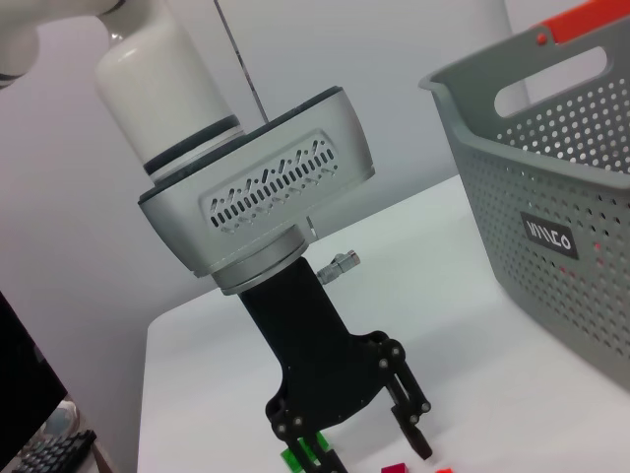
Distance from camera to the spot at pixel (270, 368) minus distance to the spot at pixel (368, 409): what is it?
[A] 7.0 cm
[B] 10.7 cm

[B] 10.7 cm

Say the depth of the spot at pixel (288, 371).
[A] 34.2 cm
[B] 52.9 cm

[A] 34.2 cm

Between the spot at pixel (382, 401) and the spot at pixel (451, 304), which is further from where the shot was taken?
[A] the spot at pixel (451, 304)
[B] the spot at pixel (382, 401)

[A] the spot at pixel (451, 304)

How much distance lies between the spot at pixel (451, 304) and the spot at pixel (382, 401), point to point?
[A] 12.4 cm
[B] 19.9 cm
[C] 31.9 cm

[A] 12.4 cm

